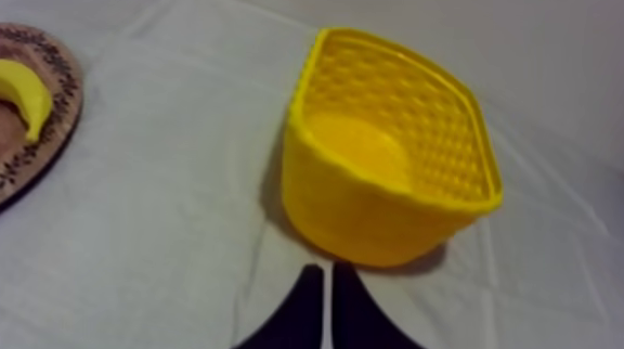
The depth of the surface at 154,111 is 40.4 centimetres.
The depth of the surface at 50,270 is 26.1 centimetres.
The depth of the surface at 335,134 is 45.1 centimetres.
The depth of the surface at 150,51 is 46.7 centimetres.
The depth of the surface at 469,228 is 43.3 centimetres.
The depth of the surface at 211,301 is 29.2 centimetres.
